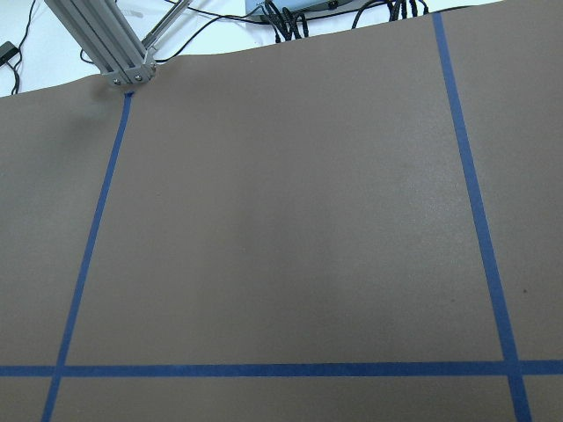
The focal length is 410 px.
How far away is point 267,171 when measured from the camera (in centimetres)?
43.7

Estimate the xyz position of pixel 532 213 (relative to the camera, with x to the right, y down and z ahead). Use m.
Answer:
(0.214, 0.003, 0.346)

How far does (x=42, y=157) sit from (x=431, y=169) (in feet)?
1.60

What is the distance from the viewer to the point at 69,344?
0.40 meters

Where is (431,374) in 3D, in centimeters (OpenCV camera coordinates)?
(11.4, 12.5, 30.9)

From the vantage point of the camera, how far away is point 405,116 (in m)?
0.43

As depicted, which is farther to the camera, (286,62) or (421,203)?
(286,62)

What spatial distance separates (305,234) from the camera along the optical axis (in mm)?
391

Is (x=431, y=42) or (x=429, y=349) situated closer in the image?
(x=429, y=349)

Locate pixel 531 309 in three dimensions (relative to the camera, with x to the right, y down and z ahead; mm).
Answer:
(193, 78, 312)

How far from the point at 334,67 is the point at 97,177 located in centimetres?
31.7

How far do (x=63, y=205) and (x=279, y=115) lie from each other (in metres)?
0.28

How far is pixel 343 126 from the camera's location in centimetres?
44.0

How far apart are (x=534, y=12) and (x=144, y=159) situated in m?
0.47

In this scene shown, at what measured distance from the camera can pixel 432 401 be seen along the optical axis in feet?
0.98

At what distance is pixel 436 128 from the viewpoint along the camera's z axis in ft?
1.34

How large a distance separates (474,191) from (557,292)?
4.14 inches

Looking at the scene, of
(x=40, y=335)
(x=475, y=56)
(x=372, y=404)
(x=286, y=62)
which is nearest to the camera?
(x=372, y=404)

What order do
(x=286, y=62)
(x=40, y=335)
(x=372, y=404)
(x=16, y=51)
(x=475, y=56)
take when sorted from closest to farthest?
(x=372, y=404)
(x=40, y=335)
(x=475, y=56)
(x=286, y=62)
(x=16, y=51)

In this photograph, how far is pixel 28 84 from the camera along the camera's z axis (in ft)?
2.68

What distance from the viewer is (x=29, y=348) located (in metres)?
0.41

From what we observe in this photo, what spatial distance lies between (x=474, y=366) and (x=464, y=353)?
10 millimetres

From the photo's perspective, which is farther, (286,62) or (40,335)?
(286,62)
